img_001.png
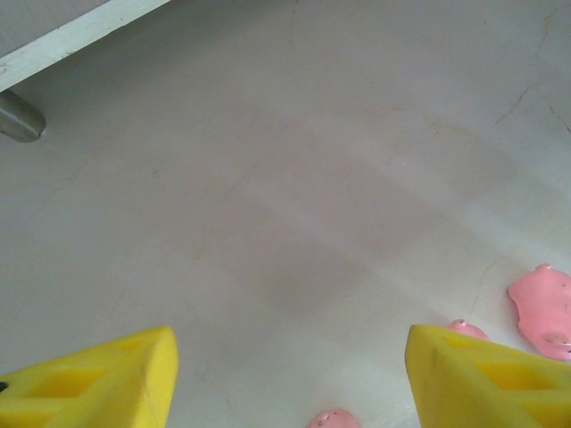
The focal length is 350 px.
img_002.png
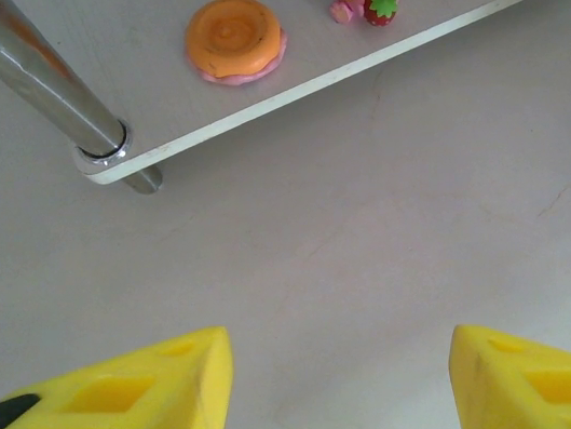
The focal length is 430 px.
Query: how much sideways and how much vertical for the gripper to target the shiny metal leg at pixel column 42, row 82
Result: 0.126 meters left, 0.036 meters up
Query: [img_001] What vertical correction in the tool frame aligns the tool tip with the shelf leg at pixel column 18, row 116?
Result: 0.037 meters up
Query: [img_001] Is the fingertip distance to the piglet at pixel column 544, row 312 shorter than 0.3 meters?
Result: Yes
